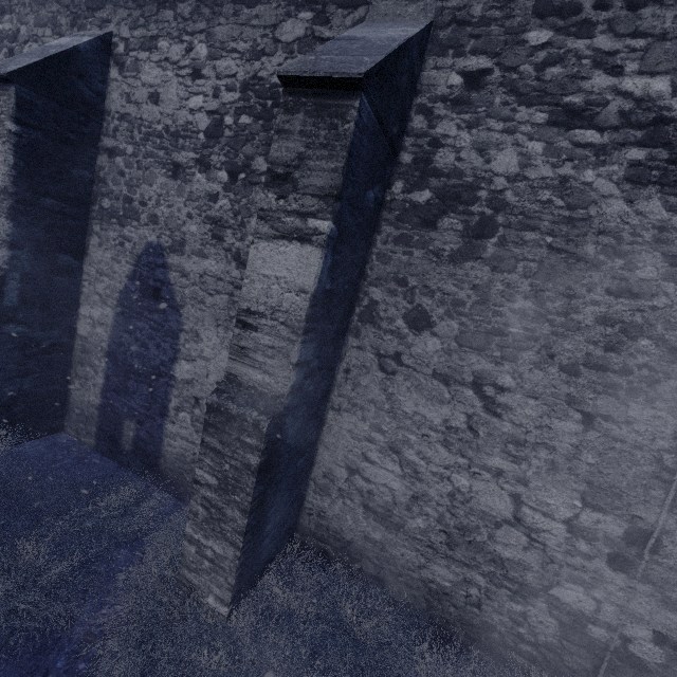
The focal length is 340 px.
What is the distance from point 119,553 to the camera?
354 cm

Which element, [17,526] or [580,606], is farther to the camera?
[17,526]

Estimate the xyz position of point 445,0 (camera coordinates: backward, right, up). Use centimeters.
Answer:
(-306, 97, 305)

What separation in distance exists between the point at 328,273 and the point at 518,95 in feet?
7.42

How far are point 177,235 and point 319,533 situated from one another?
13.4 feet

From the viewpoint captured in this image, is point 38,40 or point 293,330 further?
point 38,40

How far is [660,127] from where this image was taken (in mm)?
2586

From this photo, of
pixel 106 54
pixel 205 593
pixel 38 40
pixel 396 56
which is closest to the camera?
pixel 396 56

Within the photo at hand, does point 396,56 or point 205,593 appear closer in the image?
point 396,56

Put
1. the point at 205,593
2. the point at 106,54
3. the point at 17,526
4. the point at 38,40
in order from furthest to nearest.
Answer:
the point at 38,40, the point at 106,54, the point at 17,526, the point at 205,593

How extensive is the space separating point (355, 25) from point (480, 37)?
4.05 feet

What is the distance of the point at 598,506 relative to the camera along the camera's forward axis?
9.53ft

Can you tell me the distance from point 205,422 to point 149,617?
1.91 m

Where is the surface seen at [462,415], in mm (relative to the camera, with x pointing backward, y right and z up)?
(-3258, 1196, -738)

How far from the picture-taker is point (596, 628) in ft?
9.77

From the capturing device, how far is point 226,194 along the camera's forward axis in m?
4.06

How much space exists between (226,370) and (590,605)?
380 cm

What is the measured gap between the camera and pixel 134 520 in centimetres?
404

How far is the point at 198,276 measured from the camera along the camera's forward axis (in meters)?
4.30

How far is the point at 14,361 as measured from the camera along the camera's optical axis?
4.66 metres

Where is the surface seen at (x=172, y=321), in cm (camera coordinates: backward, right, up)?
(-451, -221, 23)

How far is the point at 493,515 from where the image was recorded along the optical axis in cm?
322

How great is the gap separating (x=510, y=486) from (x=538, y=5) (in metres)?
4.15
